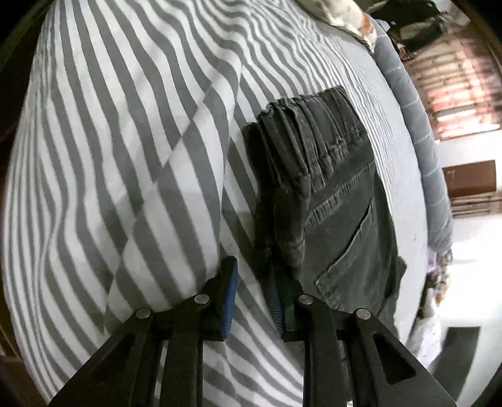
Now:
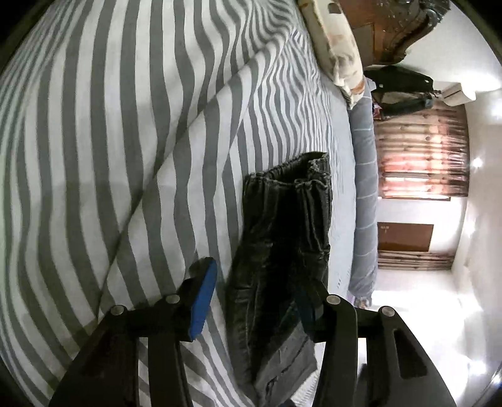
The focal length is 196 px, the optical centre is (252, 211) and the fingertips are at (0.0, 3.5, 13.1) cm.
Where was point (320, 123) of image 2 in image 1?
[333, 66]
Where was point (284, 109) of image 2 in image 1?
[277, 59]
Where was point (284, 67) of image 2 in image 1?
[262, 24]
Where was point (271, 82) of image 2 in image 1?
[251, 40]
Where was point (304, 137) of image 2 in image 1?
[315, 79]
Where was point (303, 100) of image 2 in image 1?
[298, 46]
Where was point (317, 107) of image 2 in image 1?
[323, 52]
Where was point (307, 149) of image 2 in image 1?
[322, 89]
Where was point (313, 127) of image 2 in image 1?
[323, 69]
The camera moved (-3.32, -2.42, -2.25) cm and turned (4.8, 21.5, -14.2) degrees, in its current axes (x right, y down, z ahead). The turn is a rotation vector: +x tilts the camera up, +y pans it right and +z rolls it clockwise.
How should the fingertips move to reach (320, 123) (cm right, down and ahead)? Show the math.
Match in image 1: (333, 66)
Lens distortion: too large to triangulate
Depth by eye ~ 27.7 cm
Right of the camera ~ 10.9 cm
Down from the camera ~ -14.2 cm
Offset = (right, down, depth) - fingertips = (10.9, -14.2, 27.7) - (0.0, 3.5, 13.1) = (10.9, -17.7, 14.6) cm
Between the fingers? no
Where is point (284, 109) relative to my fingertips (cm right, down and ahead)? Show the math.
Match in image 1: (277, 59)
Lens distortion: too large to triangulate
Depth by eye ~ 17.6 cm
Right of the camera ~ 3.2 cm
Down from the camera ~ -10.3 cm
Offset = (right, down, depth) - fingertips = (3.2, -10.3, 17.6) - (0.0, 3.5, 13.1) = (3.2, -13.8, 4.5) cm
Between the fingers? no
